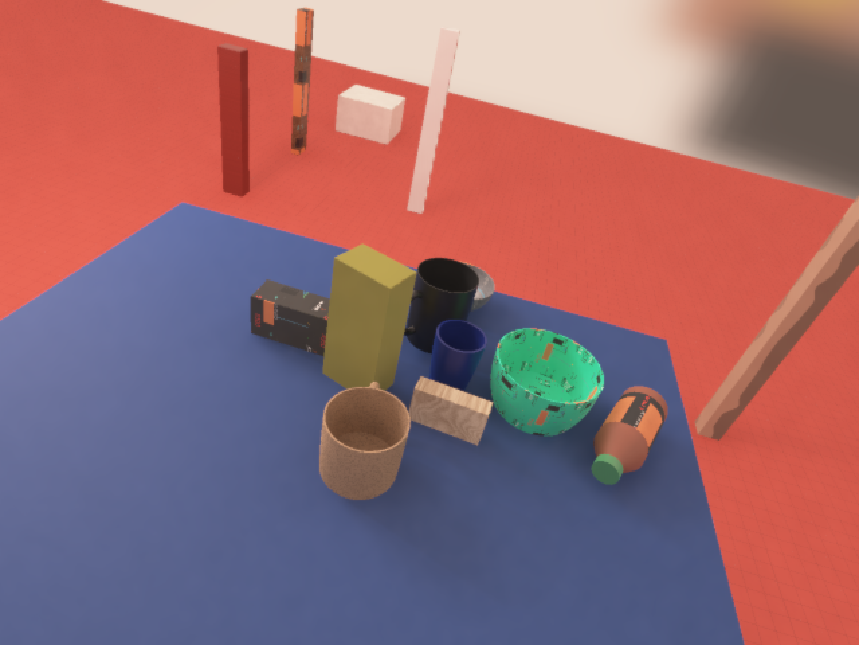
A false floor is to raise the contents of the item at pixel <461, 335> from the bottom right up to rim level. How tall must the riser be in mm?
69
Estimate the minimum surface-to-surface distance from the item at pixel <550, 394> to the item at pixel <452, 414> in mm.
28
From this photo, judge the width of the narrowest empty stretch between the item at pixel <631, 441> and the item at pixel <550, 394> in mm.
21
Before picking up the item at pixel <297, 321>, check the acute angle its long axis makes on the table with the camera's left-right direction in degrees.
14
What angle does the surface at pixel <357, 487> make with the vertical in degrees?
2
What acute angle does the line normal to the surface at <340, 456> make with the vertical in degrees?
90
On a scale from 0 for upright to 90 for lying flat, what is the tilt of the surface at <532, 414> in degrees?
7
